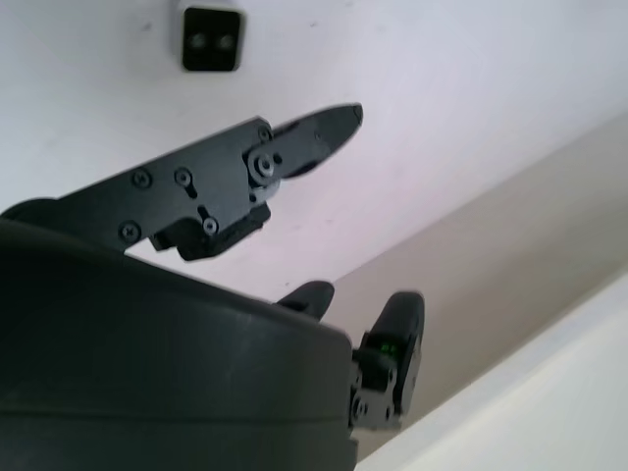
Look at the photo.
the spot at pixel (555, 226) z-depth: 78.1 cm
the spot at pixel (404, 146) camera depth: 49.7 cm
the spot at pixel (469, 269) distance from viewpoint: 73.1 cm
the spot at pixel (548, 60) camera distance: 52.9 cm
